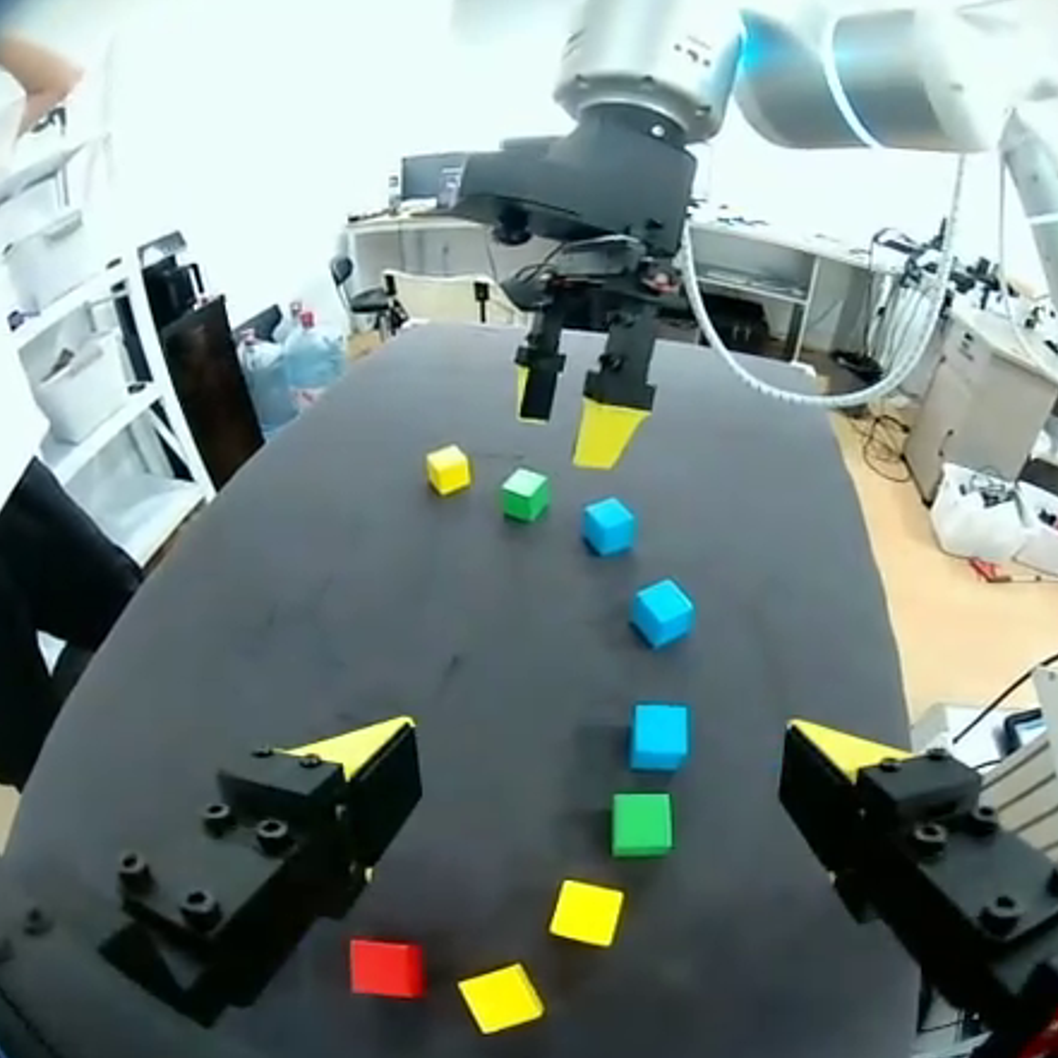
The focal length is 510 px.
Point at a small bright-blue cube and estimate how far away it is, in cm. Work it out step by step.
Location: (663, 610)
Edge pixels: (650, 588), (676, 639)
Apparent span = sqrt((676 - 650)**2 + (639 - 588)**2) = 57 px
True span ~ 4.1 cm
Depth = focal length * true span / apparent span = 510 * 4.1 / 57 = 36.7 cm
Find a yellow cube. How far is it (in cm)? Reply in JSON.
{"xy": [588, 910], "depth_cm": 20.0}
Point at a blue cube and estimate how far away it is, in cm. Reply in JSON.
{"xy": [658, 737], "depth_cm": 27.2}
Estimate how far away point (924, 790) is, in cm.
6.1
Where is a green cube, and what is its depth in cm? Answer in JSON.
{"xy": [641, 814], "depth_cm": 23.9}
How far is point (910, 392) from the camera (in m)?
2.34
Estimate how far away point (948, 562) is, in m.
1.53
